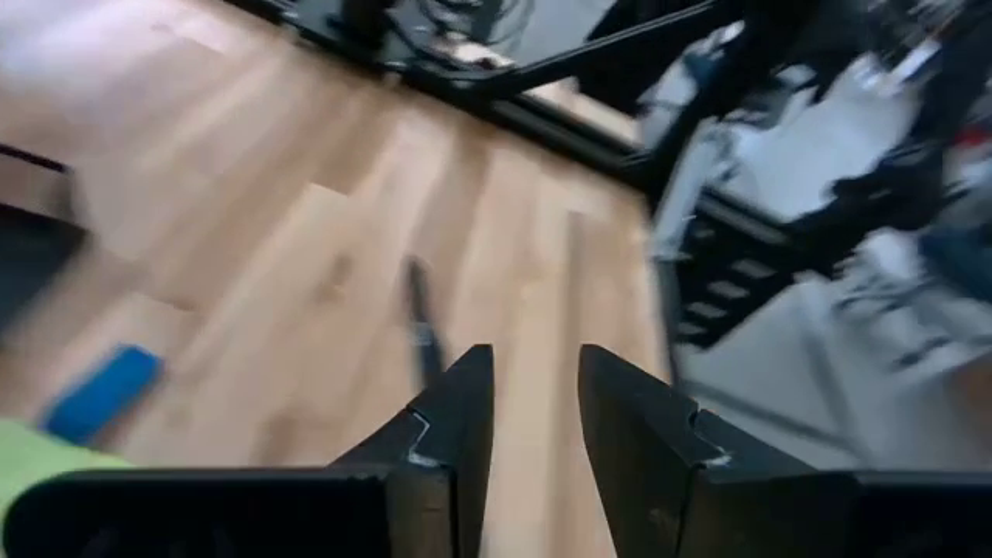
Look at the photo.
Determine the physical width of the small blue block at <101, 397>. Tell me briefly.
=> Best guess: 2.3cm.
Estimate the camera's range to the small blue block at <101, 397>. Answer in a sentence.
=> I'd estimate 23.4cm.
